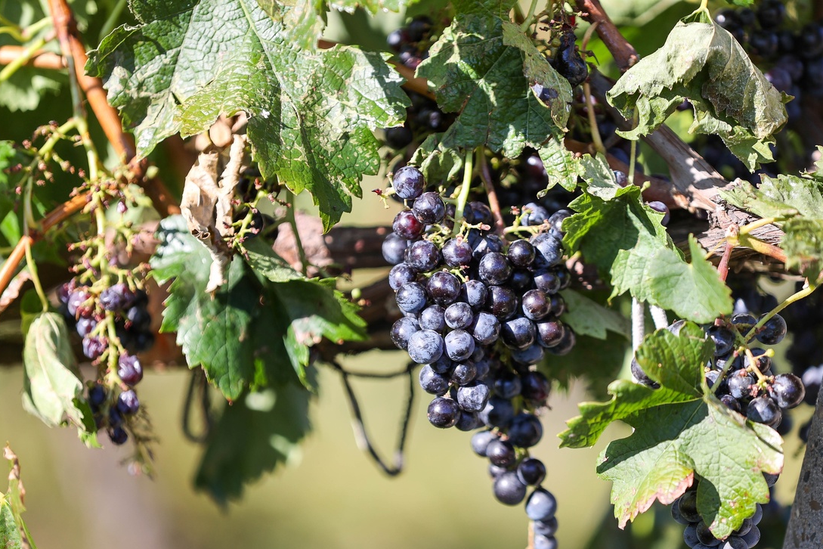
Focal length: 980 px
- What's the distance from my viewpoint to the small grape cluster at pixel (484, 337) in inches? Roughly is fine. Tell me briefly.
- Around 17 inches.
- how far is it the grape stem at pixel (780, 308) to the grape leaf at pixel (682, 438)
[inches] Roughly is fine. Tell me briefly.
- About 3 inches, straight-line.
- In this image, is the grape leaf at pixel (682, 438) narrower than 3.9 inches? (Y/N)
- Y
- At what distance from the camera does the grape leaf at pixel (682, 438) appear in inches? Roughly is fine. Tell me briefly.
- About 16 inches.
